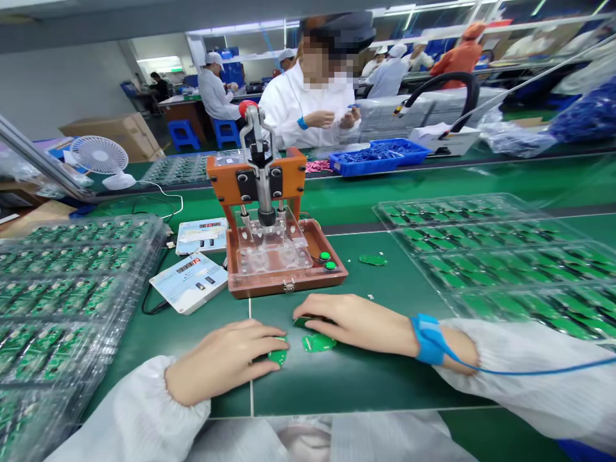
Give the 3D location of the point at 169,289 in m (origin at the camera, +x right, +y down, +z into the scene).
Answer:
(-0.248, 0.144, 0.320)

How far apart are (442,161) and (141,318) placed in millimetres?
1163

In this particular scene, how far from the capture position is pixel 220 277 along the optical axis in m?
0.351

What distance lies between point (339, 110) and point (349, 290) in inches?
38.63

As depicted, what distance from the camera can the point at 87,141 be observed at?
48.8 centimetres

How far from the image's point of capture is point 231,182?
0.239 m

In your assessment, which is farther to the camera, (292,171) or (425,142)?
(425,142)

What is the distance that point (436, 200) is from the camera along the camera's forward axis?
61.6 centimetres

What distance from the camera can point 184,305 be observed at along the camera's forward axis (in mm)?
301

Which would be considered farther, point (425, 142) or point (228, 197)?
point (425, 142)

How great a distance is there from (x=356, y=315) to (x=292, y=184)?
0.232 meters

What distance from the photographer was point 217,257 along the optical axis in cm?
39.6

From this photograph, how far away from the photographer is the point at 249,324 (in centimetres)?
26.5

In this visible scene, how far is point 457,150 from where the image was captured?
0.902 meters

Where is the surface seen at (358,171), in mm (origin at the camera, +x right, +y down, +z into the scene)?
(161, -266, 729)

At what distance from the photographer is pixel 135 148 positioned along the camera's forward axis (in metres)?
1.471

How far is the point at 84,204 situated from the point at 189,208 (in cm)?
48.4

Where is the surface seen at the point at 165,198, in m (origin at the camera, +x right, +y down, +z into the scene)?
(-0.489, -0.150, 0.609)

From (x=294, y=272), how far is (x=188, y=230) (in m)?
0.297

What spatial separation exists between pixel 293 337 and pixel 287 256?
0.540 ft
